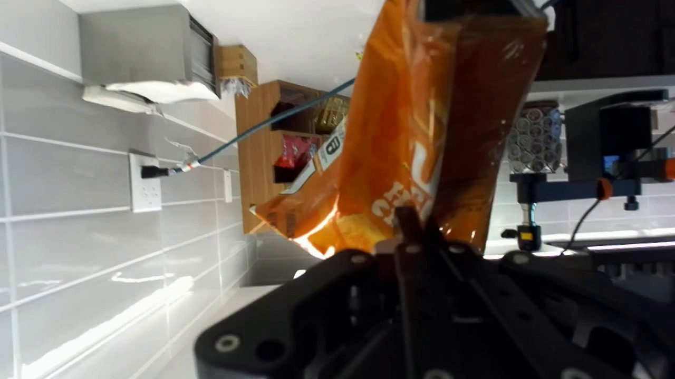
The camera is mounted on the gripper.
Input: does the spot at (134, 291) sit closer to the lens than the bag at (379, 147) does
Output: no
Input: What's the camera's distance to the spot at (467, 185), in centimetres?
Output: The camera is 14.7 centimetres from the spot at (467, 185).
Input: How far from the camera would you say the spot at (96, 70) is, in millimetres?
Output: It's about 591 millimetres away.
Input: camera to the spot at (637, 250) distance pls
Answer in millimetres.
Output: Approximately 1668 millimetres.
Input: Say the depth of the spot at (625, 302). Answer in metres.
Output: Maybe 0.099 metres.
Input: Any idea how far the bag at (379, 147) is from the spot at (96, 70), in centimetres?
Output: ~60.2 centimetres
